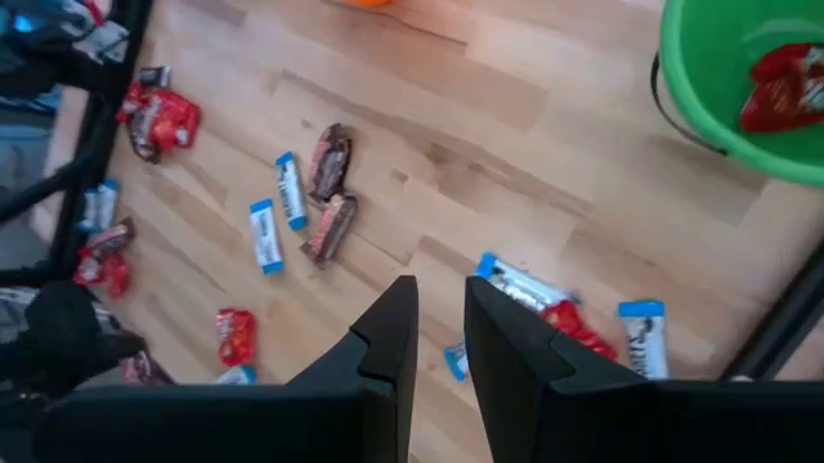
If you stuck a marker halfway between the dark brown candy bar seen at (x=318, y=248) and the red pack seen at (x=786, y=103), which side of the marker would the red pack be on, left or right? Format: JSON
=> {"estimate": "right"}
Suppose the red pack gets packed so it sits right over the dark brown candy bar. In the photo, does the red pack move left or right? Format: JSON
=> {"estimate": "left"}
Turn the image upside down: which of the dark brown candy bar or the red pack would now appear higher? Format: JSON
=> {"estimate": "the dark brown candy bar"}
